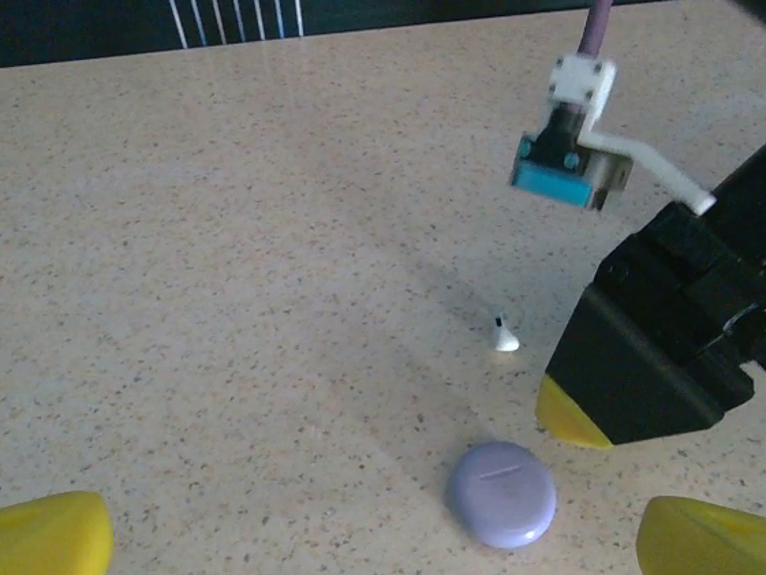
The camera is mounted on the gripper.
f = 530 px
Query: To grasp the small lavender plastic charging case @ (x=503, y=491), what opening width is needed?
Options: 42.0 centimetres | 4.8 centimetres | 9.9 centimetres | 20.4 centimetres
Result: 4.8 centimetres
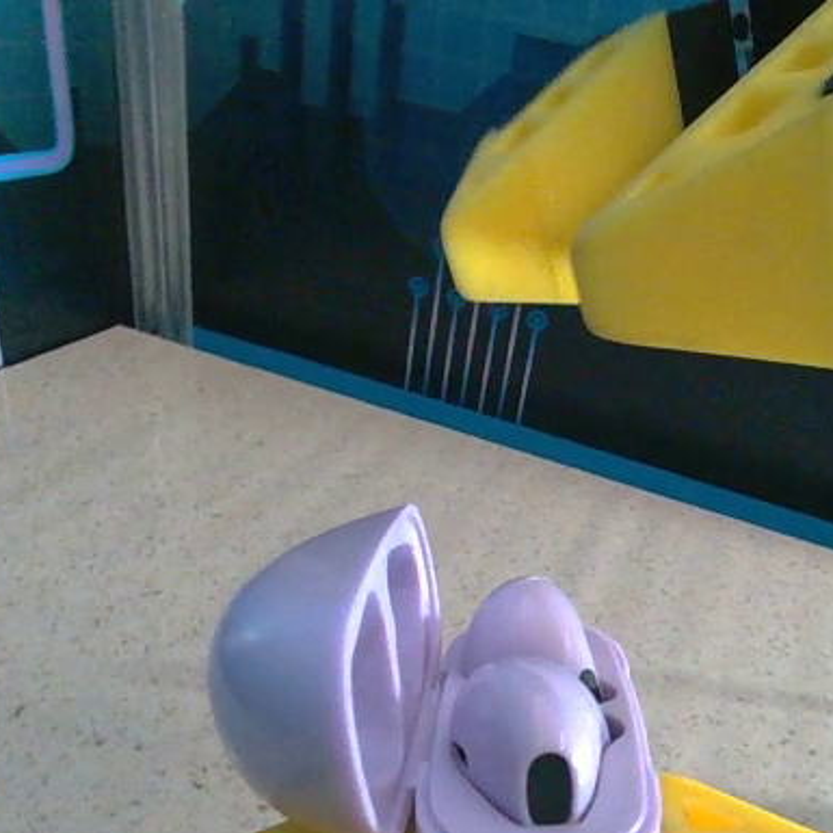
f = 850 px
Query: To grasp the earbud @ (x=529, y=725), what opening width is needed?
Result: 1.3 centimetres
